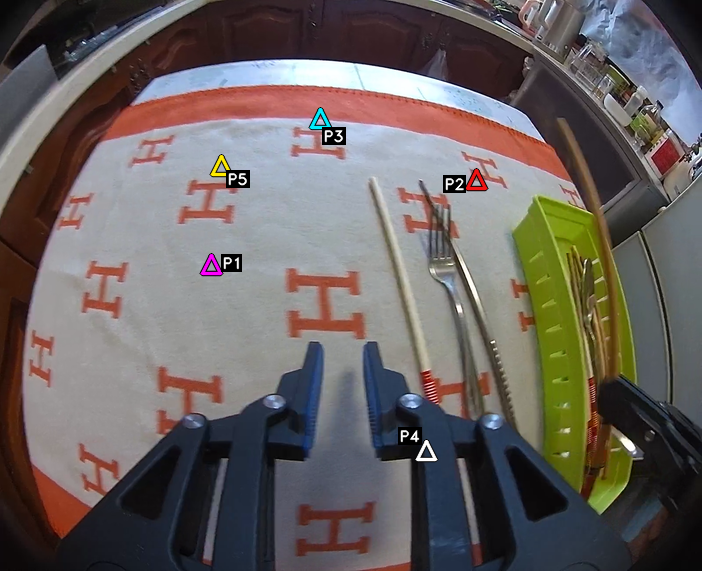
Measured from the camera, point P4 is six centimetres away.
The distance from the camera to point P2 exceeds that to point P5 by three centimetres.
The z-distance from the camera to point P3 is twenty-four centimetres.
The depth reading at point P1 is seventeen centimetres.
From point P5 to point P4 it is twenty-four centimetres.
